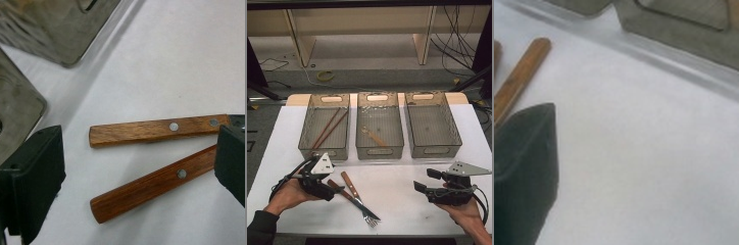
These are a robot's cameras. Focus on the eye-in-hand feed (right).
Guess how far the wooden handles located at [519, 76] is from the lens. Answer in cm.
29.8 cm
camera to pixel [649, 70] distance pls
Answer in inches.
10.9 in
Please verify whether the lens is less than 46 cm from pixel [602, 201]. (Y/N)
Y
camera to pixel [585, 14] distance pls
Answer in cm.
34.8 cm
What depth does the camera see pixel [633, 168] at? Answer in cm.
22.3 cm
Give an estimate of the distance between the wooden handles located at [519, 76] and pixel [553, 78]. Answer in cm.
2.7 cm
